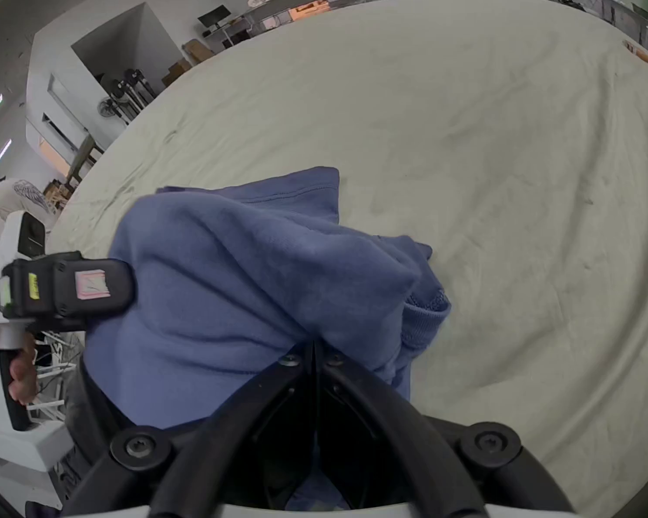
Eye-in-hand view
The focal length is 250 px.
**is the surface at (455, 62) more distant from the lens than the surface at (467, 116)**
yes

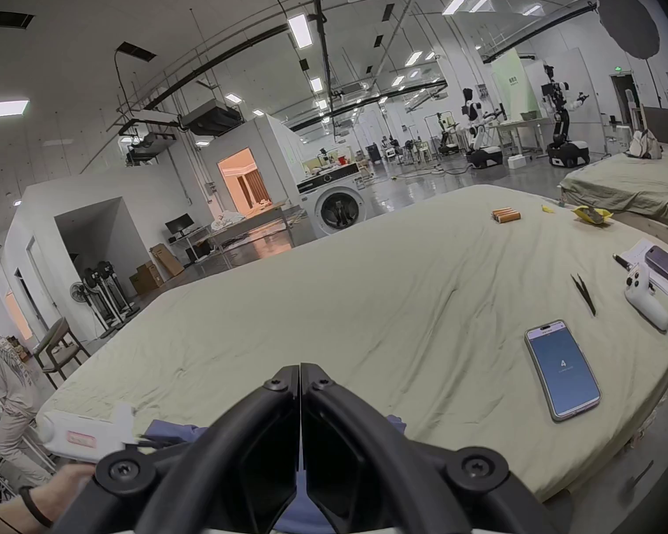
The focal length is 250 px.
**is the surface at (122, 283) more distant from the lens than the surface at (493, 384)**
yes

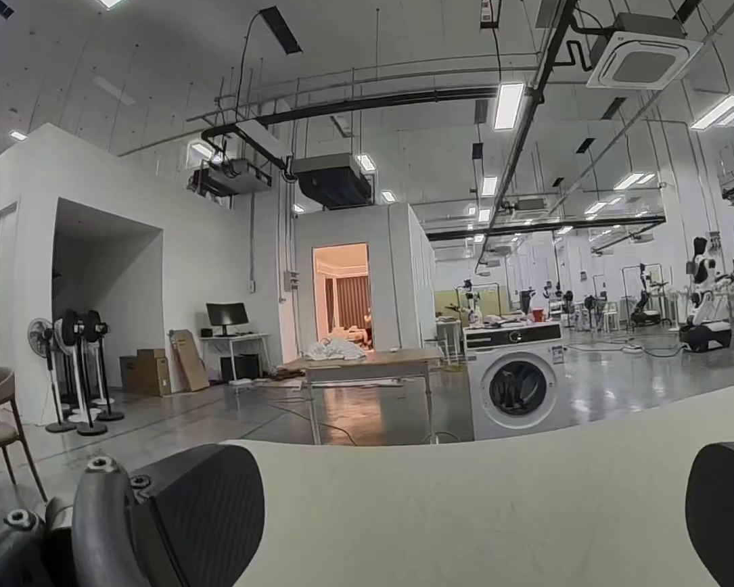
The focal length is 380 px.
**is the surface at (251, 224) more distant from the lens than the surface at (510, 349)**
yes

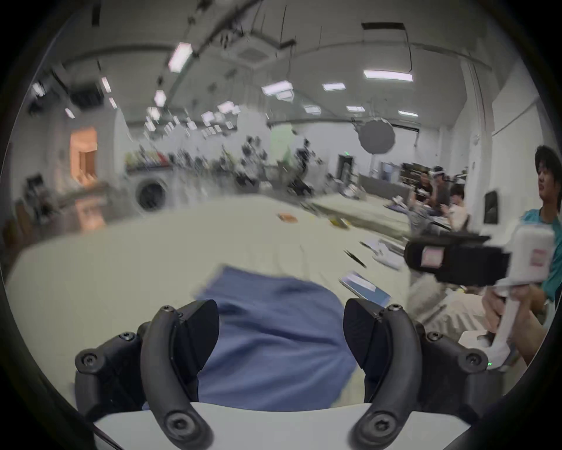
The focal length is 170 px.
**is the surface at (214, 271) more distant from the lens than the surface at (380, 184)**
no

